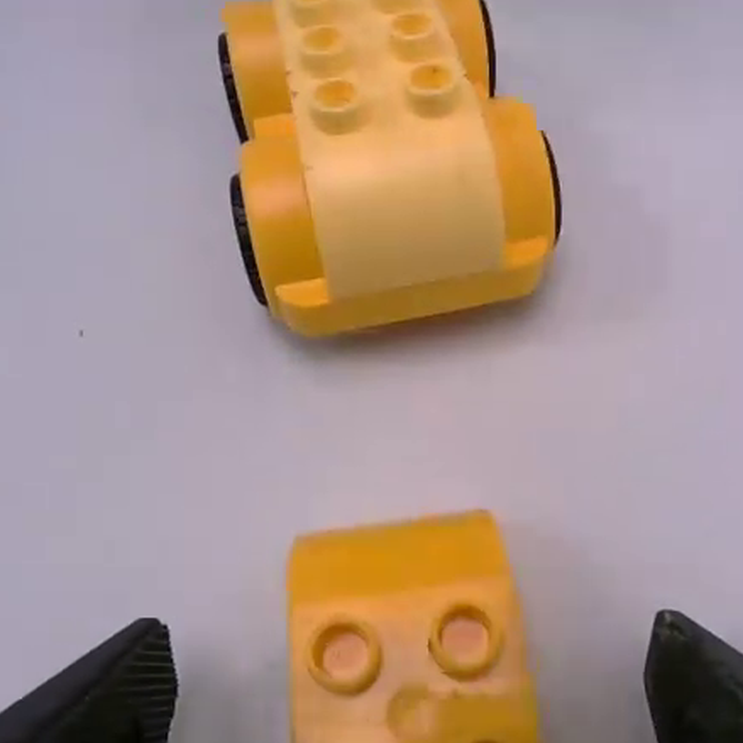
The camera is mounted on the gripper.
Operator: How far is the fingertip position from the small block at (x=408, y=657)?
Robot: The small block at (x=408, y=657) is 1.3 cm away.
